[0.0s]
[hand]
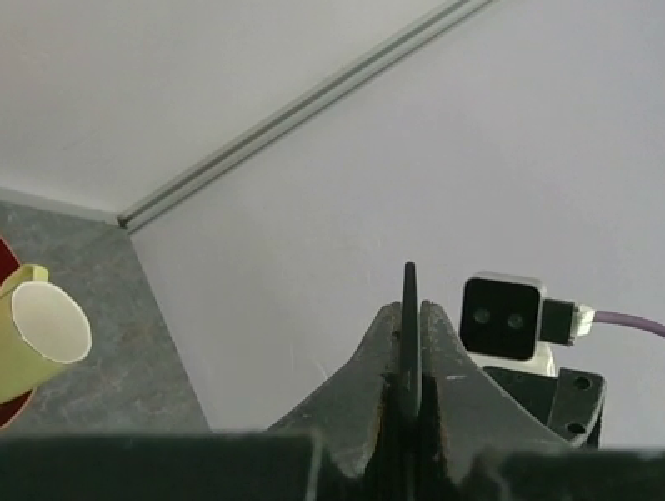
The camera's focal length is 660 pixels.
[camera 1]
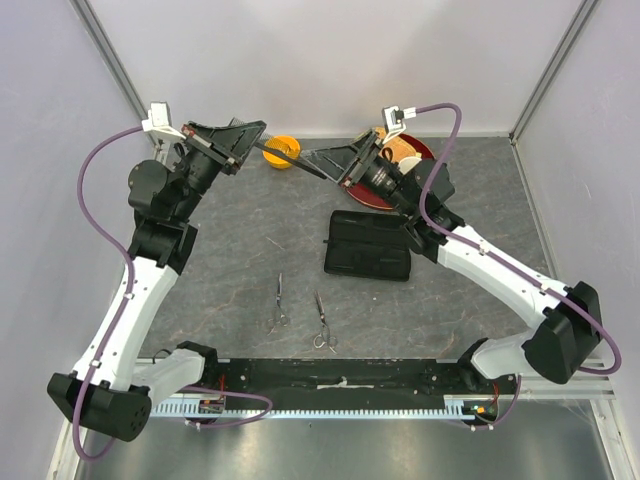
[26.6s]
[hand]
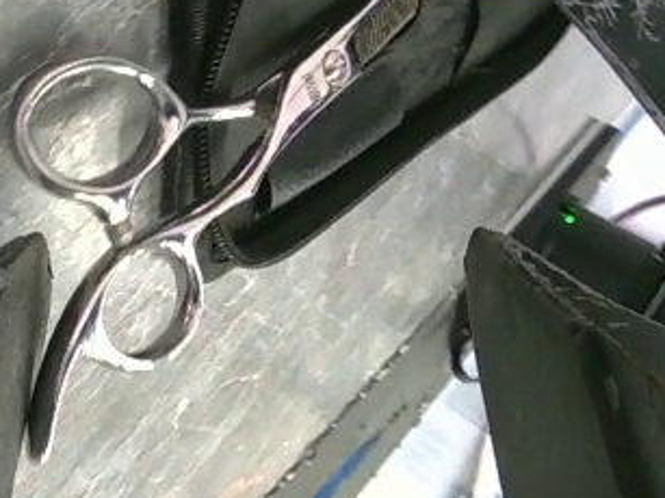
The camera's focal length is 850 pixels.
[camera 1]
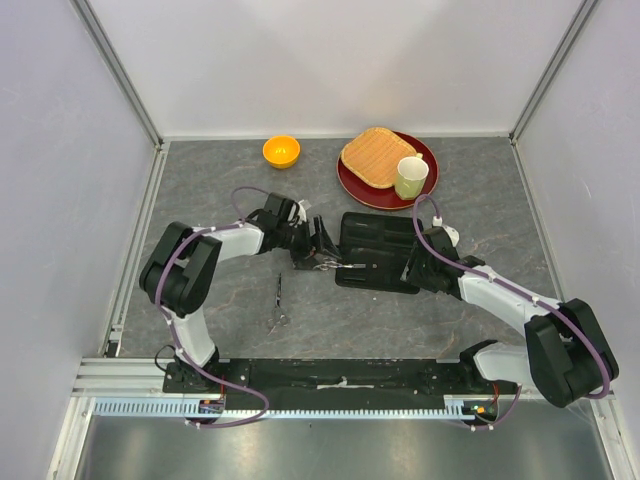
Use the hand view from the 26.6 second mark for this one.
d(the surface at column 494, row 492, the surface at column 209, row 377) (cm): 68
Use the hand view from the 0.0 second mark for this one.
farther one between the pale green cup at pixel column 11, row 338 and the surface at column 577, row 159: surface at column 577, row 159
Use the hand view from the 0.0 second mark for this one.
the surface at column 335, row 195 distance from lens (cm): 95
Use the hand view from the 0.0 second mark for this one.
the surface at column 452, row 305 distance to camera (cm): 87
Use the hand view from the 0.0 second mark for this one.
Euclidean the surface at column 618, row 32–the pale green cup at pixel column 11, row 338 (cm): 78
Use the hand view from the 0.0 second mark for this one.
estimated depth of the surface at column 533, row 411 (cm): 29
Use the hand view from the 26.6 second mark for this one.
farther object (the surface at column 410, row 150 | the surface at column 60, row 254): surface at column 410, row 150
